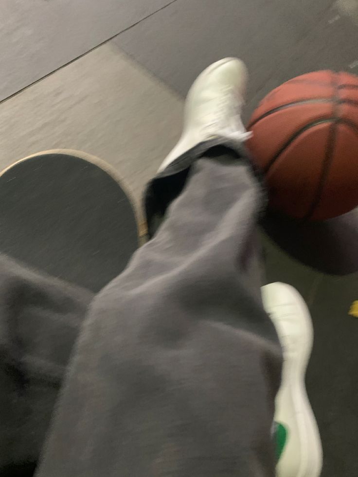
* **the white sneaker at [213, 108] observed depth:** 36.0 inches.
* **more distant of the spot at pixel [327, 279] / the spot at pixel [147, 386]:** The spot at pixel [327, 279].
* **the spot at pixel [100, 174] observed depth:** 35.2 inches.
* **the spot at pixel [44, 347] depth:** 25.0 inches.
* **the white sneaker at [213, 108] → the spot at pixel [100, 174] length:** 7.8 inches.
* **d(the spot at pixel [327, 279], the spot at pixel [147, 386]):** 18.3 inches.
